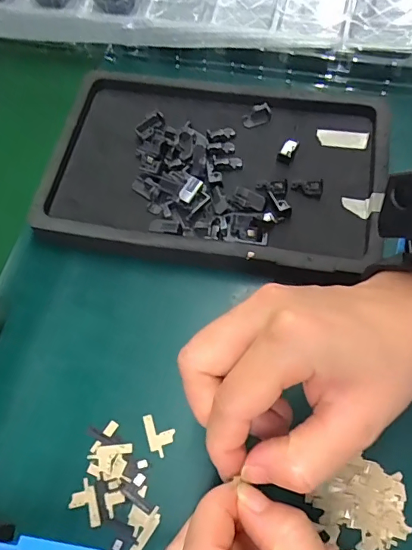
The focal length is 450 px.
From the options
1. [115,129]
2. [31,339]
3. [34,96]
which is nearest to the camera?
[31,339]

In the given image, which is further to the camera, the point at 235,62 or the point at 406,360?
the point at 235,62

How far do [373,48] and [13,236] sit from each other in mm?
332

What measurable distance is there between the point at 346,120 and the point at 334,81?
0.167 feet

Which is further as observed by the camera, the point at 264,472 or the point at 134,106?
the point at 134,106

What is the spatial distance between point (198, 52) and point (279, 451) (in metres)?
0.338

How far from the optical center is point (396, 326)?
184 mm

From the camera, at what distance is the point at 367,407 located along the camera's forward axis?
0.572ft

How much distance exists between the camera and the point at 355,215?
32.5 centimetres

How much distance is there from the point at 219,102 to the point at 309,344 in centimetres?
26.4

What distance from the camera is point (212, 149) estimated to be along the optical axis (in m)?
0.346

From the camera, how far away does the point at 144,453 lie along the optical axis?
27.2cm

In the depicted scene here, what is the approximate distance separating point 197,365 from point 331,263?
14.5cm

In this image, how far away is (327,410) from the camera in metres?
0.176

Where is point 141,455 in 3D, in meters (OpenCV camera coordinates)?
(-0.039, 0.109, 0.272)

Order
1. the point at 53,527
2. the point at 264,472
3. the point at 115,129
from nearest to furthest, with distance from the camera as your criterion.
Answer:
the point at 264,472
the point at 53,527
the point at 115,129

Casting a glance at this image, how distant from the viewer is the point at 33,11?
0.416 m

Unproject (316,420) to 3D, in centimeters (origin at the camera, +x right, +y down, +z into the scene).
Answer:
(4.4, 5.8, 17.6)

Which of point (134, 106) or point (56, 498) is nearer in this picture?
point (56, 498)

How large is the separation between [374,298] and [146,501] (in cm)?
17.5

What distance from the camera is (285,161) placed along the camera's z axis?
0.343m

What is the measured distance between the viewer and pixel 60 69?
429 mm

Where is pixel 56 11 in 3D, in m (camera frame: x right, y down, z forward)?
(-0.130, -0.230, 0.409)
